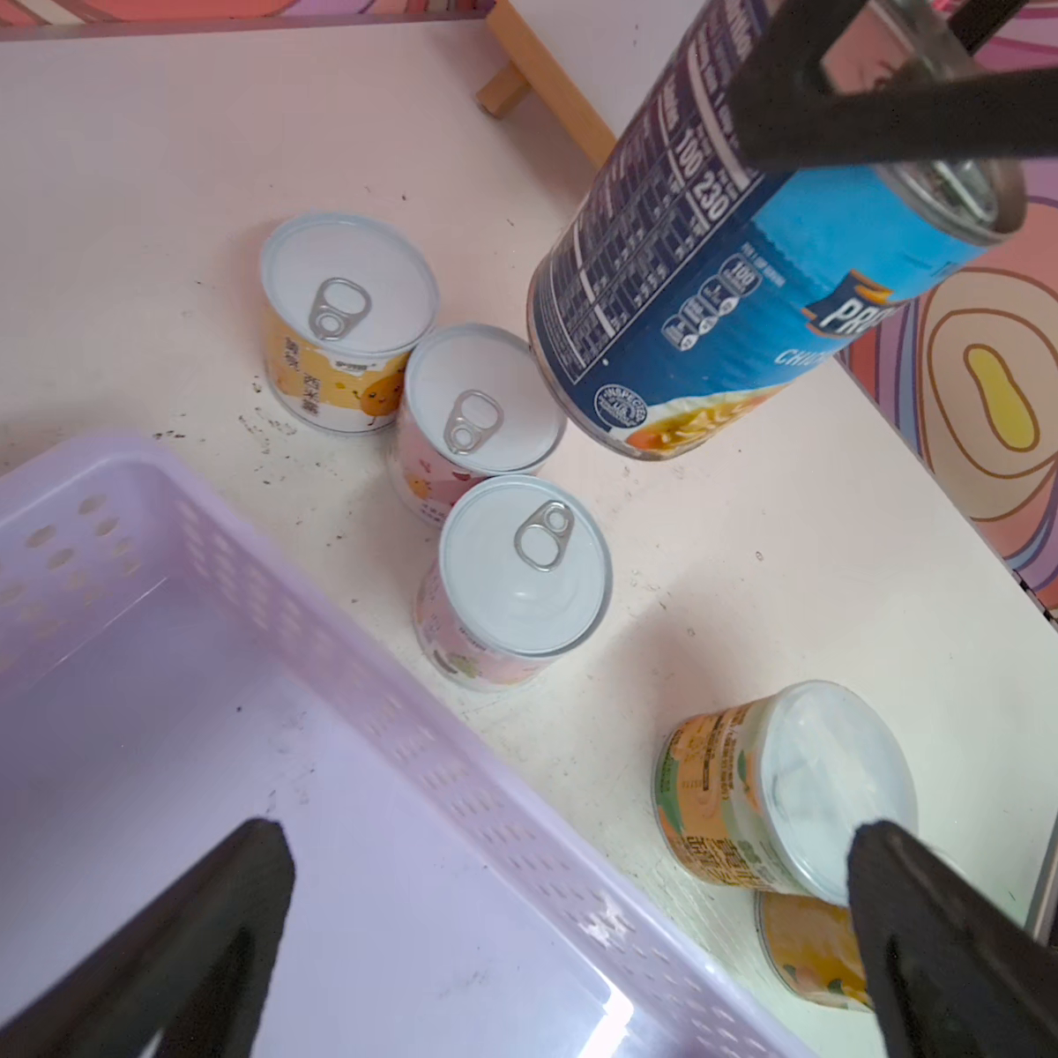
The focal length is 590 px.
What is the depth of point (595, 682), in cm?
29.7
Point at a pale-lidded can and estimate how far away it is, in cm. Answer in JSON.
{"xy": [349, 280], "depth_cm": 26.0}
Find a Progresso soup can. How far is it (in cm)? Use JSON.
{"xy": [714, 273], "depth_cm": 14.4}
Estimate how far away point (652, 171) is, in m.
0.145
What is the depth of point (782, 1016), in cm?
26.8
